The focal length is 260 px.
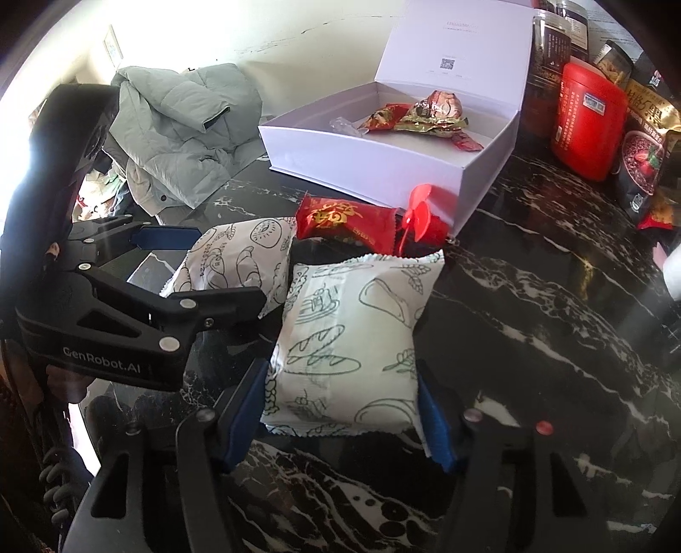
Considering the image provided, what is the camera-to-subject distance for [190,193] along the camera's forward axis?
566 millimetres

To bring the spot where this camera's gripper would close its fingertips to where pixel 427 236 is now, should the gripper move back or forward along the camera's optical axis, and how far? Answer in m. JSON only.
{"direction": "forward", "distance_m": 0.025}

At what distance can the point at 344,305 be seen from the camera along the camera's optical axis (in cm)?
10.4

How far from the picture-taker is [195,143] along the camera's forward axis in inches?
22.84

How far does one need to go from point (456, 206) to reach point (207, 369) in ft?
0.645

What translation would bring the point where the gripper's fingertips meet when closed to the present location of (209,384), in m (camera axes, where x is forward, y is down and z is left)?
(0.016, 0.021, 0.083)

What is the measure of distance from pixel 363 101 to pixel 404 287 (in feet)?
1.152

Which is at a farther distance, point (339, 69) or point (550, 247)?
point (339, 69)

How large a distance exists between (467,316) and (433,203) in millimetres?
81

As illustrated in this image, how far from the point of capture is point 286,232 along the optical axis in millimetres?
164

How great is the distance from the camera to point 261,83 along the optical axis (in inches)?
24.69

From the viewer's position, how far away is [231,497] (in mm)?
104

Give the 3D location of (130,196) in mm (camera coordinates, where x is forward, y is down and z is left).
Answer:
(629, -330, 701)

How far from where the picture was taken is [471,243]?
0.173 m

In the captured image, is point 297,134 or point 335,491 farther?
point 297,134

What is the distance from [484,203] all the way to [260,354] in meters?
0.216

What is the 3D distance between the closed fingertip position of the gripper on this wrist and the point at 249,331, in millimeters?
69

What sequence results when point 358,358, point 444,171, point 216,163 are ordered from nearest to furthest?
1. point 358,358
2. point 444,171
3. point 216,163

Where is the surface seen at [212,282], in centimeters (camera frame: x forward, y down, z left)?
(14.3, -0.7, 7.5)

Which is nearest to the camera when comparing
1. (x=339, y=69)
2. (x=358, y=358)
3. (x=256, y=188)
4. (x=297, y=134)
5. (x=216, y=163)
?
(x=358, y=358)

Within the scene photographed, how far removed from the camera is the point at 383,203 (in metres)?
0.204

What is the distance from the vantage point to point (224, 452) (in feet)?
0.199

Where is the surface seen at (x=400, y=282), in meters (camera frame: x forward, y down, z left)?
(0.109, -0.005, -0.026)

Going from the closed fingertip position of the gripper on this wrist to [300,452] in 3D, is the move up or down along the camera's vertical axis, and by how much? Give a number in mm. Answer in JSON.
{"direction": "down", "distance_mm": 45}

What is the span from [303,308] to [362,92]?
365 millimetres

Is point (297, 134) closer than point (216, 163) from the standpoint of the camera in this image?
Yes

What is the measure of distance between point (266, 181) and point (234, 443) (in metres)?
0.270
